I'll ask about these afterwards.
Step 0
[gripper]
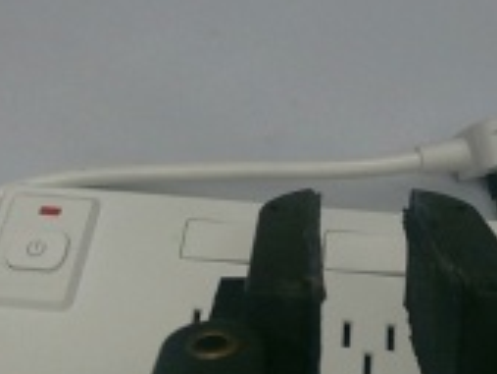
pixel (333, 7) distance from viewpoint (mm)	292
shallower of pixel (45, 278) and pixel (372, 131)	pixel (45, 278)
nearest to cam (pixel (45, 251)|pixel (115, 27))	pixel (45, 251)
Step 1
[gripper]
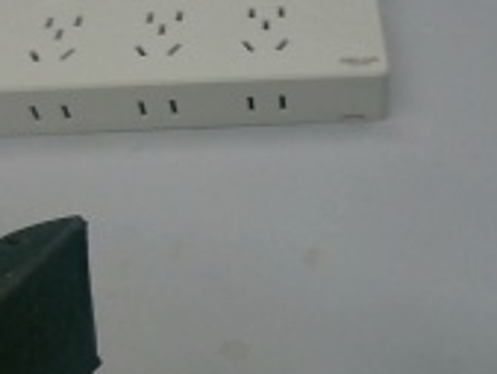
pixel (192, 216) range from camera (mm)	237
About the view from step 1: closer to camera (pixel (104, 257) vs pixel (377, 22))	pixel (104, 257)
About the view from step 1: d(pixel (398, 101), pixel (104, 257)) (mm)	135
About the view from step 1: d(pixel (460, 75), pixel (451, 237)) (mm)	90
